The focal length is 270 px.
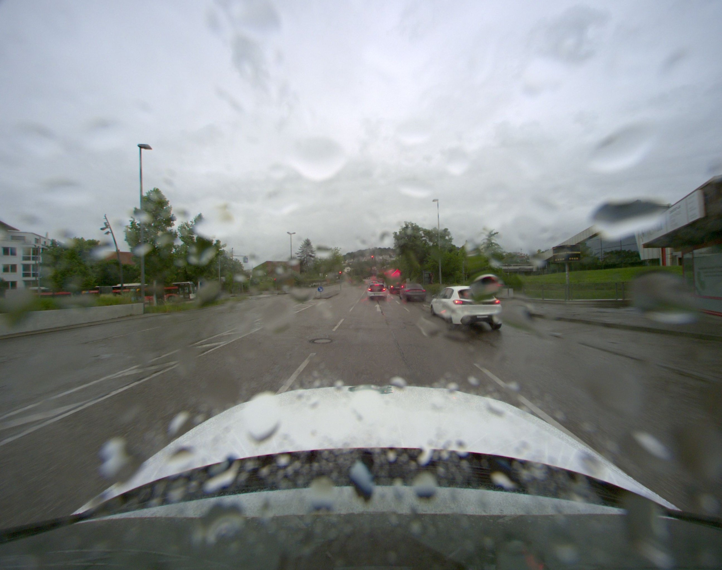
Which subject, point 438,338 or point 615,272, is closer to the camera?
point 438,338

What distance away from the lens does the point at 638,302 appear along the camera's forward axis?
608 inches

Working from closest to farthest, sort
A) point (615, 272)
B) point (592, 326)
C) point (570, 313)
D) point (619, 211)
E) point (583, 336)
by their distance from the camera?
point (583, 336) → point (592, 326) → point (570, 313) → point (615, 272) → point (619, 211)

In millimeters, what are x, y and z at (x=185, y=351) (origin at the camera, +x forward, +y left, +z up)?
(6327, 4240, -1569)

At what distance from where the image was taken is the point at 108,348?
7.00 meters

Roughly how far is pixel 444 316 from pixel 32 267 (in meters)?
80.6

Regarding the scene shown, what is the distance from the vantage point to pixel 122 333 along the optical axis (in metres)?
9.19

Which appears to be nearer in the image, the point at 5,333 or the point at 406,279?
the point at 5,333

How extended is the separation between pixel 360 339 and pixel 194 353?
399 cm

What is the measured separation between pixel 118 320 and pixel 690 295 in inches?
1035

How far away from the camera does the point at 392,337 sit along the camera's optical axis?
7610mm

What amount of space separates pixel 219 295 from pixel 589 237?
256 ft

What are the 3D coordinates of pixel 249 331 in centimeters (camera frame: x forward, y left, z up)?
(905, 390, -158)

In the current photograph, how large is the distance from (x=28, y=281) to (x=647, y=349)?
8593 centimetres

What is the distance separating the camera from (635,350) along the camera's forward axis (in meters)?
5.75

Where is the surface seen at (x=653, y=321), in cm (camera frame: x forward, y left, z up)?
(824, -875, -114)

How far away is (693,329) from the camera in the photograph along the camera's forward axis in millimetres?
6782

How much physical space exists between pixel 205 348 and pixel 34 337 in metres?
7.03

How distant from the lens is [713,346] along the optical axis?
18.7ft

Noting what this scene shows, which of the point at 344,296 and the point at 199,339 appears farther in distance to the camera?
the point at 344,296

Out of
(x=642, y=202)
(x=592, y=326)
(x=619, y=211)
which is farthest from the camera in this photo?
(x=619, y=211)

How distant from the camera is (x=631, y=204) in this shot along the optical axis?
53911mm

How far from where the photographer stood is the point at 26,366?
17.8 ft
